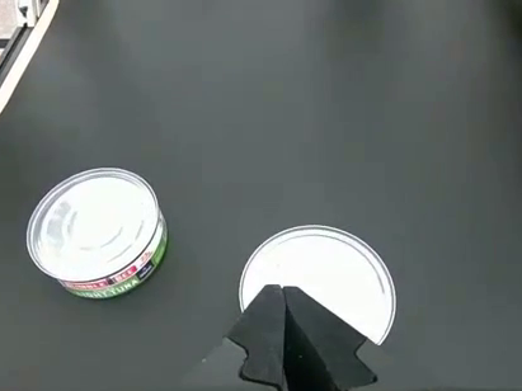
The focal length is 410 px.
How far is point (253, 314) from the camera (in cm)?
8.5
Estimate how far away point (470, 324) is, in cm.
24.7
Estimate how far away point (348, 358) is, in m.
0.067
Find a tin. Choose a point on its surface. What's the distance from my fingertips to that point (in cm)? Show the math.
Where the fingertips would meet: at (284, 301), depth ≈ 10.9 cm
Tin: at (97, 236), depth ≈ 26.0 cm
Forward = object depth − fingertip depth = 26.0 − 10.9 = 15.1 cm
Right of the fingertips ≈ -10.4 cm
Down from the fingertips ≈ -1.5 cm
Total distance = √(forward² + right² + down²) = √(15.1² + (-10.4)² + (-1.5)²) = 18.4 cm
